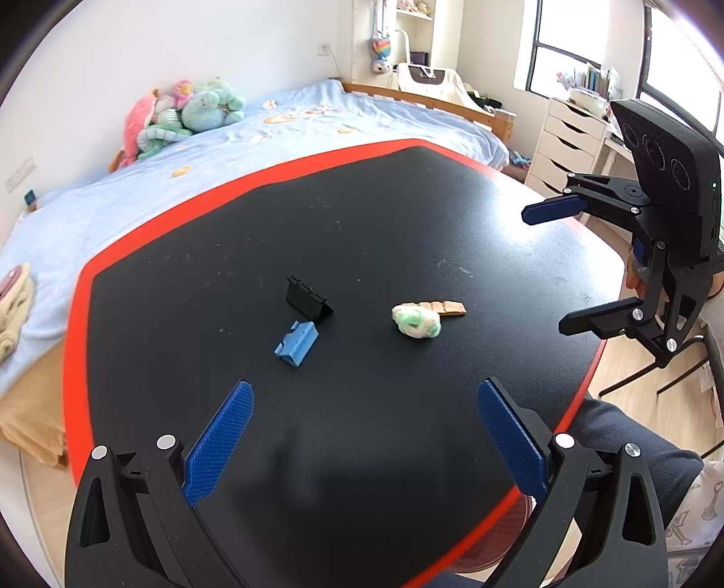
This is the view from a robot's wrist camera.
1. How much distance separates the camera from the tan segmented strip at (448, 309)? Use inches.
around 8.8 inches
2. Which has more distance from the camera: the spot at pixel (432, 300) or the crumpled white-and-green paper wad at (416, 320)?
the spot at pixel (432, 300)
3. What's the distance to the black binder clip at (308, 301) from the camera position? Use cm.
around 21.2 centimetres
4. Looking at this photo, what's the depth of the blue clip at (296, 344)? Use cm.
around 18.9 centimetres
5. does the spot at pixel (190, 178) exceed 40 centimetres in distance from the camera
yes
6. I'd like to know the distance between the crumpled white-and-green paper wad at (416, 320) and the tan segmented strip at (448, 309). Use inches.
around 1.5 inches
